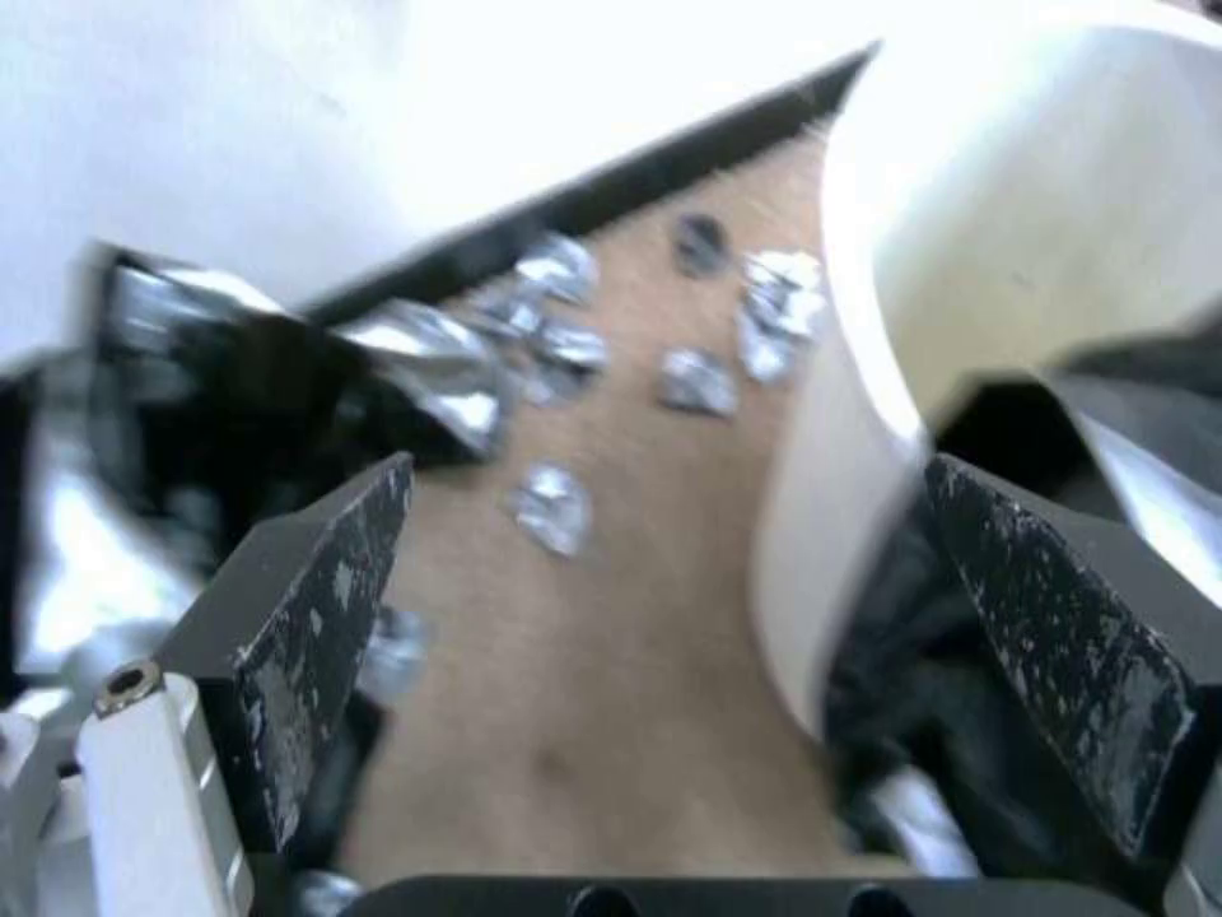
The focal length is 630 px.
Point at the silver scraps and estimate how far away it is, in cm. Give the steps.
Location: (554, 506)
Edges: (522, 485), (588, 532)
Size in pixels = sqrt((588 - 522)^2 + (532 - 485)^2) = 81 px
Actual size: about 6.0 cm
Distance = focal length * actual size / size in pixels = 630 * 6.0 / 81 = 46.7 cm
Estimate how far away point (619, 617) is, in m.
0.460
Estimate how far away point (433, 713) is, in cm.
43.0
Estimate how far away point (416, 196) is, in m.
0.473
